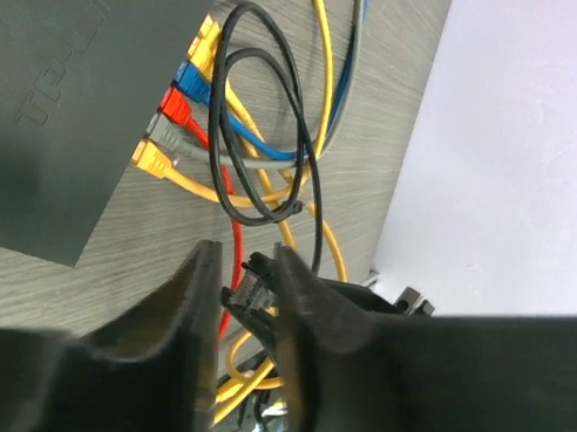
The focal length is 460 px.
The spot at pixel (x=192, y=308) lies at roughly 8.9 cm from the camera.
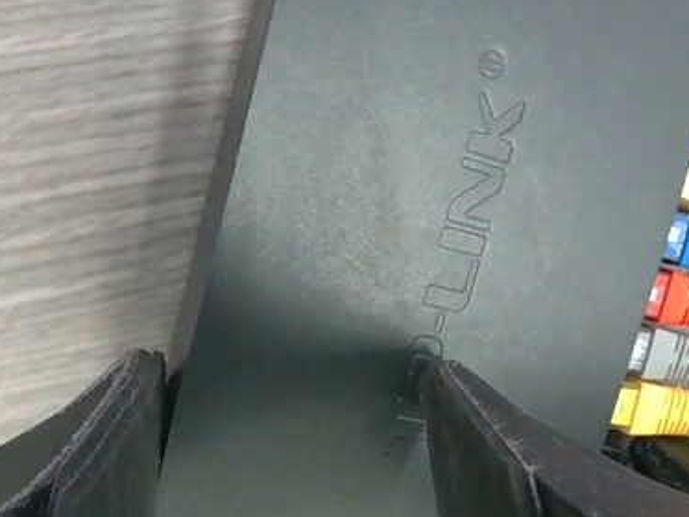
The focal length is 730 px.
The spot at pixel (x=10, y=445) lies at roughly 9.4 cm from the camera.
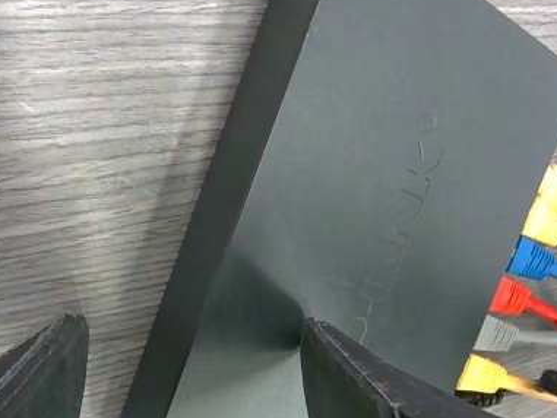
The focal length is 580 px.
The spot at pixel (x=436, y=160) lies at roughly 16.5 cm from the camera.
